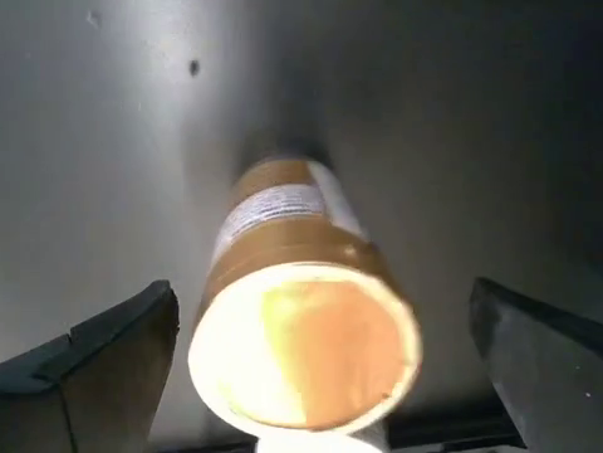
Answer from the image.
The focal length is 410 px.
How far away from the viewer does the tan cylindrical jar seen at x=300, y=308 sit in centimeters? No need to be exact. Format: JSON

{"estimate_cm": 10}

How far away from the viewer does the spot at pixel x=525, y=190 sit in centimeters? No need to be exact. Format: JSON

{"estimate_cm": 22}

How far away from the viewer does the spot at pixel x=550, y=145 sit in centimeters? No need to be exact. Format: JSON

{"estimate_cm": 21}

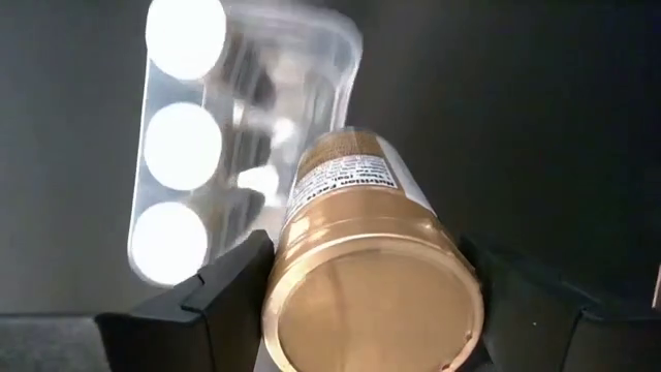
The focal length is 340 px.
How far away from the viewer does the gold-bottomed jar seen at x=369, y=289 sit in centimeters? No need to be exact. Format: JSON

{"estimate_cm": 9}

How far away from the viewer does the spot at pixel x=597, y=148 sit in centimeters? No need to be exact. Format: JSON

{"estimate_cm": 32}

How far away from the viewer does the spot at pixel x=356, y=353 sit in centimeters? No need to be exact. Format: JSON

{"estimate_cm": 9}

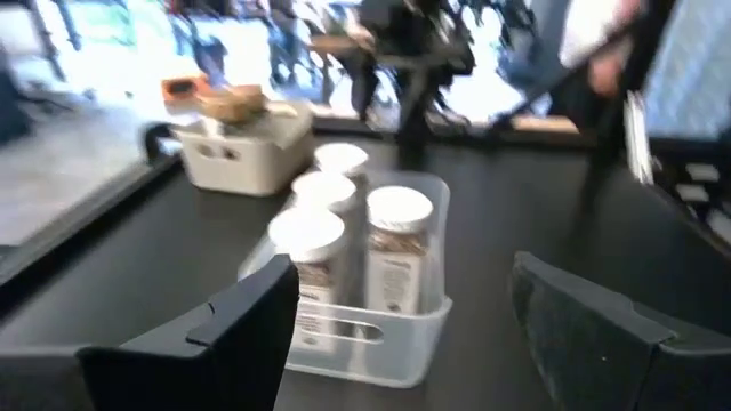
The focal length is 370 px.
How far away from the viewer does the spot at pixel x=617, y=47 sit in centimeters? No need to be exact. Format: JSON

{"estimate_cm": 63}

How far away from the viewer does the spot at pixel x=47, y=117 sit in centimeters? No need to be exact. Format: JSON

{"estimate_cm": 302}

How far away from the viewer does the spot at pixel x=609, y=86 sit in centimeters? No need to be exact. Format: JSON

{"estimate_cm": 66}

